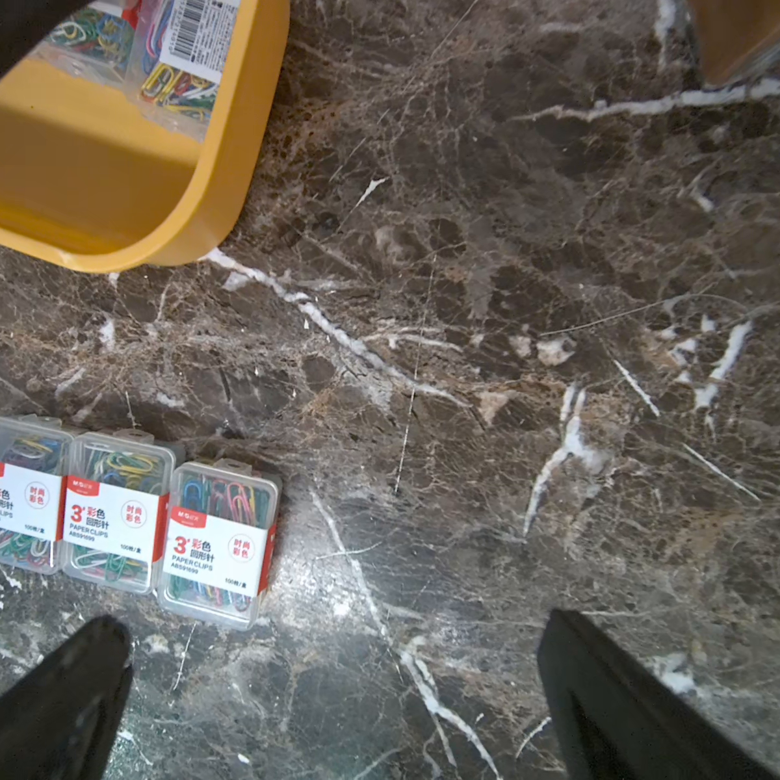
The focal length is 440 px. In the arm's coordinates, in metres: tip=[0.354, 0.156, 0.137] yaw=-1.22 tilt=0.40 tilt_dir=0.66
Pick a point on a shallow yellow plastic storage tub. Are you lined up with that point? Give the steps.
Shallow yellow plastic storage tub: at (40, 166)
Where the gripper would land: (370, 474)
Offset right in the picture: about -0.170 m
Offset up in the picture: about 0.144 m
Picture right, in the arm's axes = (cos(yaw), sin(yaw)) = (cos(-1.22), sin(-1.22)) = (0.344, -0.939)
Picture up, in the arm's axes = (-sin(yaw), cos(yaw)) = (0.939, 0.344)
Move = offset right * picture right + offset up * picture up = -0.170 * (0.344, -0.939) + 0.144 * (0.939, 0.344) = (0.077, 0.209) m
Target = tip + move = (0.354, 0.156) + (0.077, 0.209) = (0.431, 0.365) m
Distance to move = sqrt(0.077^2 + 0.209^2) = 0.223 m
Lined up (within 0.02 m)? 0.223 >= 0.02, so no
